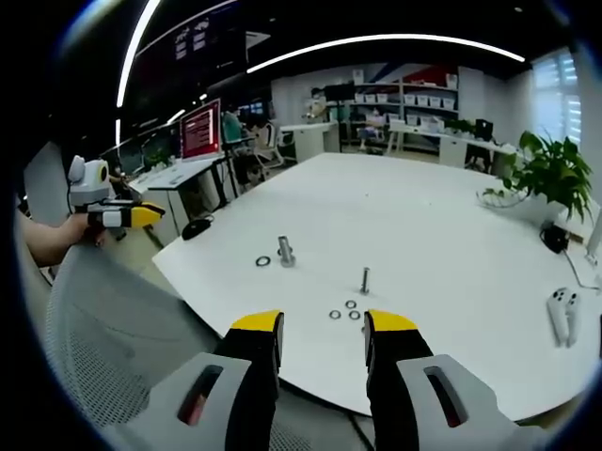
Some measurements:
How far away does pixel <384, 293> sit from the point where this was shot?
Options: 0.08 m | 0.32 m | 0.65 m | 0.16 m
0.32 m
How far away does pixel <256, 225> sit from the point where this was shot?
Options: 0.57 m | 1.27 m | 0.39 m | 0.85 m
0.57 m
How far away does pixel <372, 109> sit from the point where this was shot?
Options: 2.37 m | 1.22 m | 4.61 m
4.61 m
